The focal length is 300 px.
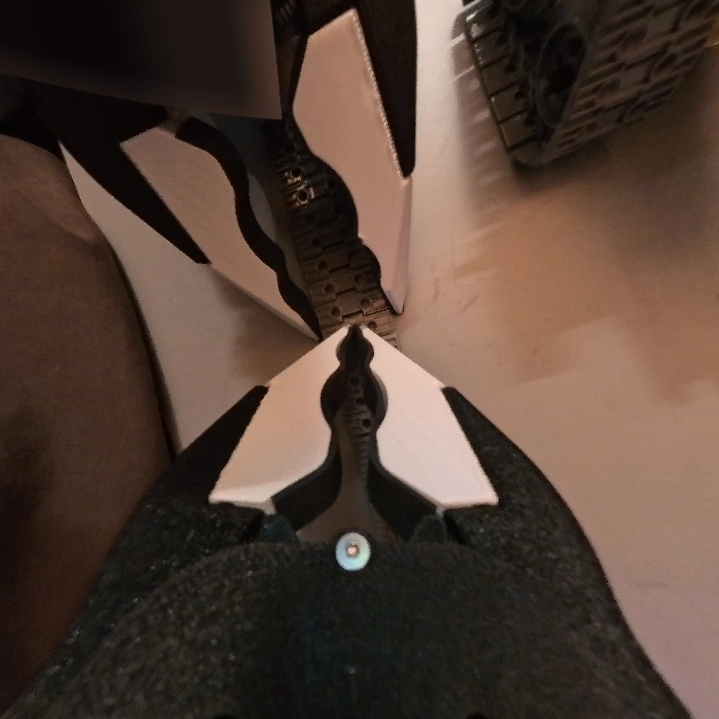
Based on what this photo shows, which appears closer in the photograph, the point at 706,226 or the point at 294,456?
the point at 294,456

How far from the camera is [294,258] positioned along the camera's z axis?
162 mm

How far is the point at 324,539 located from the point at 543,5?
0.858 feet

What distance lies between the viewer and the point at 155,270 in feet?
0.596

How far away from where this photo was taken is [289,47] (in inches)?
3.22

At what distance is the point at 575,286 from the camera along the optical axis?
0.139 m

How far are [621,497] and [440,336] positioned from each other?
0.377 feet

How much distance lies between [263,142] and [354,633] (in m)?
0.198

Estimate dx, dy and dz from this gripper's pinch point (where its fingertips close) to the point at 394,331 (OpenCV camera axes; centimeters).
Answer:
(1.8, 0.0, 0.1)

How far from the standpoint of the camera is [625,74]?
90 millimetres

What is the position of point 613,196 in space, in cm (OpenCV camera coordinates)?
(11.1, -7.2, 13.2)

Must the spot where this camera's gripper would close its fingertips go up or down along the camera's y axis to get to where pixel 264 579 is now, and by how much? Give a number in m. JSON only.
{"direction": "down", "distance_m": 0.050}

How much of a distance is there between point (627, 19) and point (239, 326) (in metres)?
0.182

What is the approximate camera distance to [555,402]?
0.478ft

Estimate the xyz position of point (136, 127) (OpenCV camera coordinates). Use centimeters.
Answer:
(-6.2, -6.4, 8.3)

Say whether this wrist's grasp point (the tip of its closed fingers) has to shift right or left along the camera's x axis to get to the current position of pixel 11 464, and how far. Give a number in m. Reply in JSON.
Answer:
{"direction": "left", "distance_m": 0.157}

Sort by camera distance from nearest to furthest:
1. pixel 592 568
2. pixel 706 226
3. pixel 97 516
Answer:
pixel 592 568, pixel 706 226, pixel 97 516

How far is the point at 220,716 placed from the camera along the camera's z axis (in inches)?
1.44

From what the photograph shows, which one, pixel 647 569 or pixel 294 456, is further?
pixel 647 569

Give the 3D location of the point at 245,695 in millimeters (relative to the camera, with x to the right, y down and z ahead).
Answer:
(-14, 42, 38)

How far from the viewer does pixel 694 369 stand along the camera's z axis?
13.3 centimetres

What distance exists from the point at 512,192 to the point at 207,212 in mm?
131

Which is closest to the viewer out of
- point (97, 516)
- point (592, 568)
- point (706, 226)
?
point (592, 568)

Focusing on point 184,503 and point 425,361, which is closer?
point 184,503

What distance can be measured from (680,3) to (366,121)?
83mm

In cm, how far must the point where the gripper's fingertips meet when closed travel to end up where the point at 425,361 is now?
3.8

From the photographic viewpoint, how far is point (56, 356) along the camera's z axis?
0.505 feet
